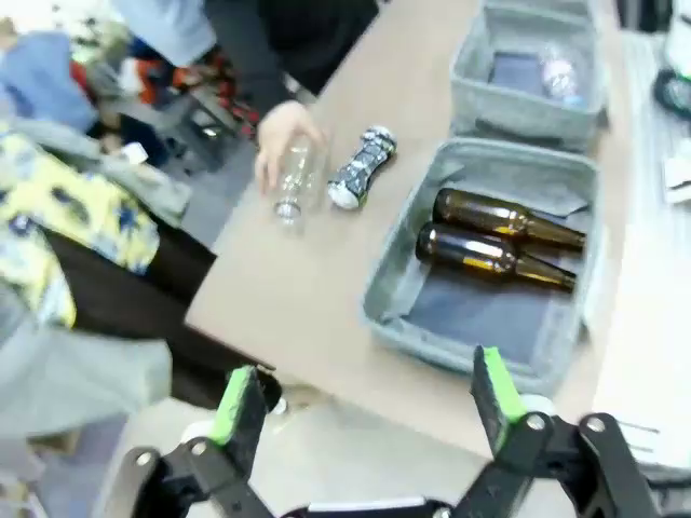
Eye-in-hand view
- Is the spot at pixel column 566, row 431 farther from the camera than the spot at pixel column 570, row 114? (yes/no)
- no
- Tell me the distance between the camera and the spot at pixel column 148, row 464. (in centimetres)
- The spot at pixel column 148, row 464 sits about 8.3 centimeters away.
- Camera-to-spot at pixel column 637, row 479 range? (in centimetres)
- Looks like 6.2 centimeters.
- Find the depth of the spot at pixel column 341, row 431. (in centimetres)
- Somewhere near 129.4 centimeters.
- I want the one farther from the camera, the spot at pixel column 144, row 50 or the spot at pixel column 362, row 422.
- Probably the spot at pixel column 144, row 50.
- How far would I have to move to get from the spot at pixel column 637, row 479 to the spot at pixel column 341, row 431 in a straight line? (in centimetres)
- approx 134.6 centimeters
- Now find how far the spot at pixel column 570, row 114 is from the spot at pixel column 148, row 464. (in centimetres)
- Estimated: 55.0 centimeters.
